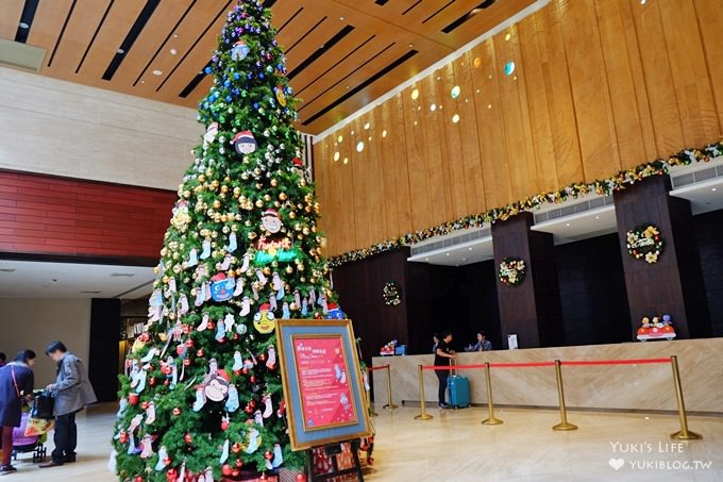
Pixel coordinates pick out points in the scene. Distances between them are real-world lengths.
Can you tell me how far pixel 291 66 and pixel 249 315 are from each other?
26.4 ft

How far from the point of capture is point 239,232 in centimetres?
448

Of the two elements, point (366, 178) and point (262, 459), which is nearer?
point (262, 459)

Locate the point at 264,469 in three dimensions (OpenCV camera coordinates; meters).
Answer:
(-0.71, 1.67, 3.88)

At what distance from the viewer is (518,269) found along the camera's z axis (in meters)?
10.2

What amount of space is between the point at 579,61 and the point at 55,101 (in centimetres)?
990

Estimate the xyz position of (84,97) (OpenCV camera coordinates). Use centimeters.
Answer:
(-570, -295, 1095)

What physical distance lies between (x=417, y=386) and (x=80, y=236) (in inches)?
283

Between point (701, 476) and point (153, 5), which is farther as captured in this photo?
point (153, 5)

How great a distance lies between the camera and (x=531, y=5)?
32.0ft

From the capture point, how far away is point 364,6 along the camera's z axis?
925 cm

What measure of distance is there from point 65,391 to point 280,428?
341 cm

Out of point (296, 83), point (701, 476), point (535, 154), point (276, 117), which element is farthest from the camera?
point (296, 83)

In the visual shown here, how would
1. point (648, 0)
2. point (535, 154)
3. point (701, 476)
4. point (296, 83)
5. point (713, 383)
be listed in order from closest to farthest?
point (701, 476), point (713, 383), point (648, 0), point (535, 154), point (296, 83)

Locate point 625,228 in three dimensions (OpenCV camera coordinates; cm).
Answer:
(427, -21, 861)

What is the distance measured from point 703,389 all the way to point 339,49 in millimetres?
8370

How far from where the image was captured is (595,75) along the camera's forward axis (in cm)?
880

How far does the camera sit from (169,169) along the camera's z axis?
11.5 metres

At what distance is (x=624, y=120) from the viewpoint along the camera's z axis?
841cm

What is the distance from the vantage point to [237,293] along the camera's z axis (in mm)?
4289

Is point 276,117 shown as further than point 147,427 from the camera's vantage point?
Yes

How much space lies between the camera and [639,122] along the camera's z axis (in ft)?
27.0

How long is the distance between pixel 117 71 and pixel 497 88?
24.7 feet
